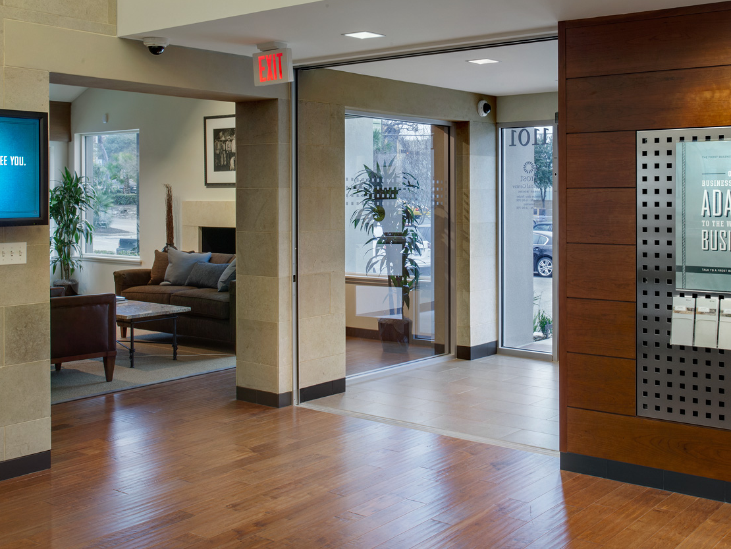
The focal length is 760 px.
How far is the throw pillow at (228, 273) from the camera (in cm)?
782.0
